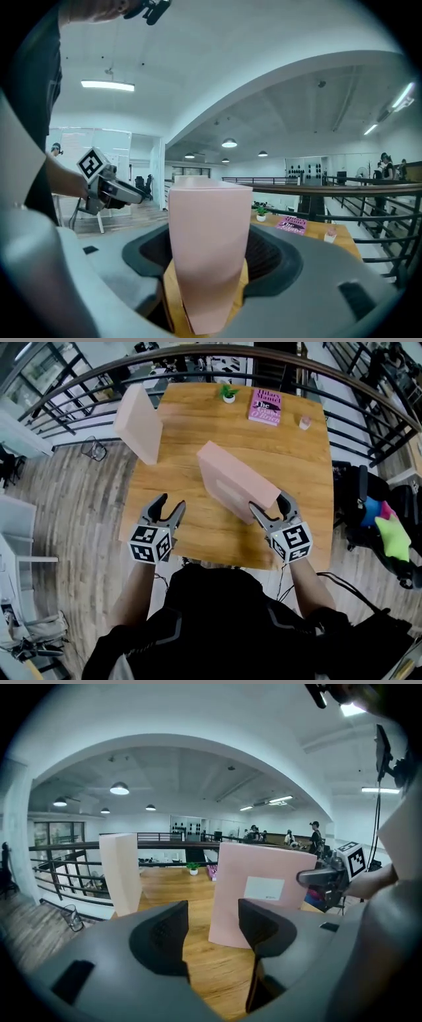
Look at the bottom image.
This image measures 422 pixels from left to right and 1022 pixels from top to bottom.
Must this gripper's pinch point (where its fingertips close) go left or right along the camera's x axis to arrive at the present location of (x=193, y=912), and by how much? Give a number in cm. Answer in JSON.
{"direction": "left", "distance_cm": 8.8}

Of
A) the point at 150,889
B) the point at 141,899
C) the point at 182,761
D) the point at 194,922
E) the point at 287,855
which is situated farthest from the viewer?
the point at 182,761

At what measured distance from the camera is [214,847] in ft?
3.490

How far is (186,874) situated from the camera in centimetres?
76.7

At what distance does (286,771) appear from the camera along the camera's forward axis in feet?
3.613

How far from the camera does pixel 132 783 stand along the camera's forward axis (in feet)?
11.419

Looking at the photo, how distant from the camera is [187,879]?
681mm

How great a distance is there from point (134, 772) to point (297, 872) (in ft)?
17.237

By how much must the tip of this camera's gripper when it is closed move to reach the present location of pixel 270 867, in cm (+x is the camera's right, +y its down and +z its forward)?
(12.1, -1.8, 8.9)

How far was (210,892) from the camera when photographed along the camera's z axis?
559mm

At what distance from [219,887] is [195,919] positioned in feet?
0.794

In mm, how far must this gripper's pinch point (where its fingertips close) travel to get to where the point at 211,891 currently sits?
493

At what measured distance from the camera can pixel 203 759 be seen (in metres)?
2.571

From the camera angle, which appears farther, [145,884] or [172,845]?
[172,845]

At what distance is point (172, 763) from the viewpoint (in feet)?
8.758

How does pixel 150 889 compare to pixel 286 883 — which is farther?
pixel 150 889

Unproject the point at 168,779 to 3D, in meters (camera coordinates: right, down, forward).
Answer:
(-2.000, -3.360, 3.852)

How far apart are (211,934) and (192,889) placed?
0.333 m

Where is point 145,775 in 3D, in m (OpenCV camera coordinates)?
(-2.857, -3.259, 3.182)

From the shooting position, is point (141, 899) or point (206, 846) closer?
point (141, 899)

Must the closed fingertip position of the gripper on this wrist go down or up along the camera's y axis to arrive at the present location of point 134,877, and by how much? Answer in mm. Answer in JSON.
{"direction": "down", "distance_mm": 66}

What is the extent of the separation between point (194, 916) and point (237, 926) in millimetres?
208

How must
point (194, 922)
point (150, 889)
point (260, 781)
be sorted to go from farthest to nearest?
point (260, 781), point (150, 889), point (194, 922)

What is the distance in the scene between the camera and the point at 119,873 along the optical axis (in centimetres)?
24.3

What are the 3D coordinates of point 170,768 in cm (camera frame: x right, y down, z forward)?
(-156.9, -319.6, 301.2)

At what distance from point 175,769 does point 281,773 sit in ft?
12.475

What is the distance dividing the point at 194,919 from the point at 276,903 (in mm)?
313
